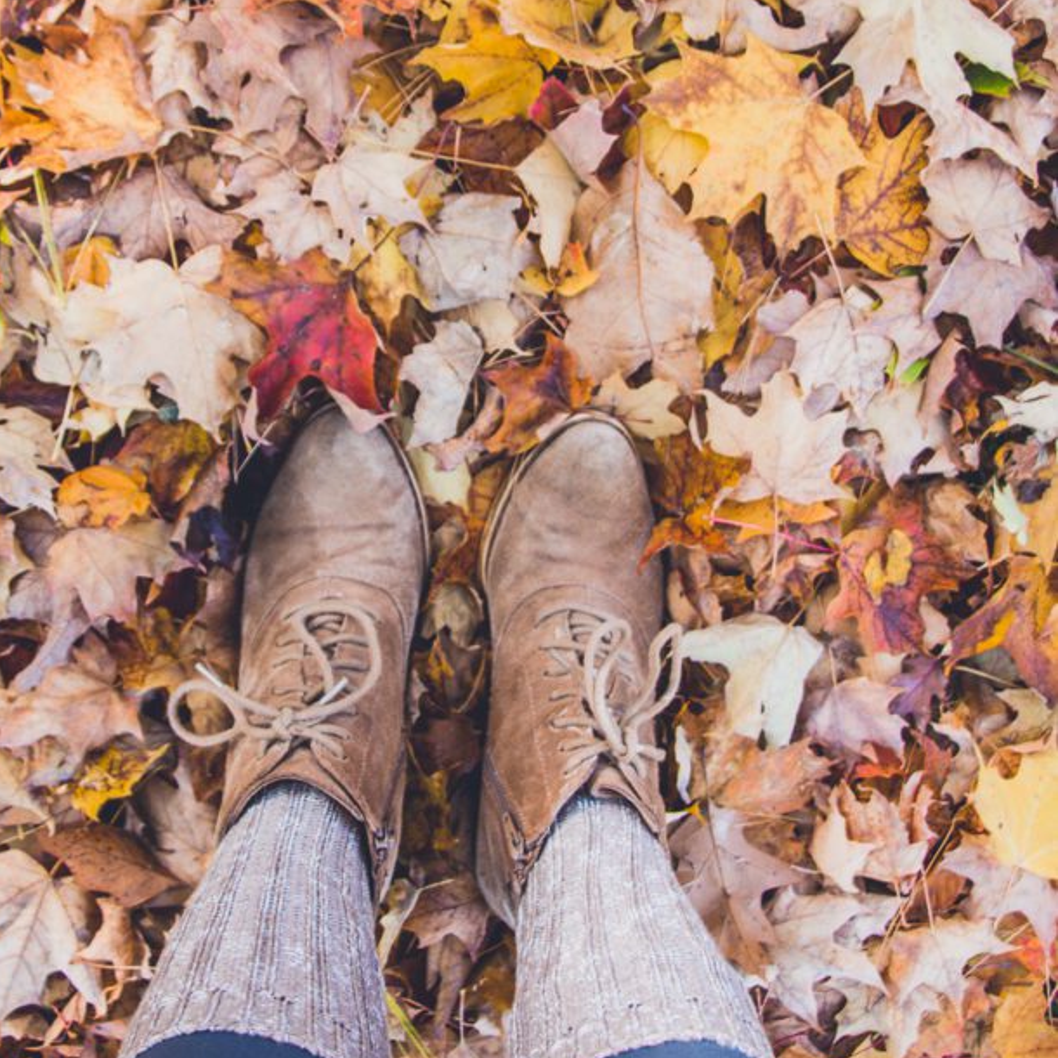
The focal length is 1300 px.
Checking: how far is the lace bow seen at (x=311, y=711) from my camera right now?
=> 63.7 centimetres.
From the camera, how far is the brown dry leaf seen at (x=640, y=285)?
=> 64.4 centimetres.
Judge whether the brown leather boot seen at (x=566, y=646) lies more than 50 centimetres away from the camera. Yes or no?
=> Yes.
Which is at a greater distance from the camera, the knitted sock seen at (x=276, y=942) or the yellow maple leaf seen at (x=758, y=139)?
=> The yellow maple leaf.
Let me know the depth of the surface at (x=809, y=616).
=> 67.9 centimetres.
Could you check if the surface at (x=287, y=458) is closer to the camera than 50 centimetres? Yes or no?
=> No.
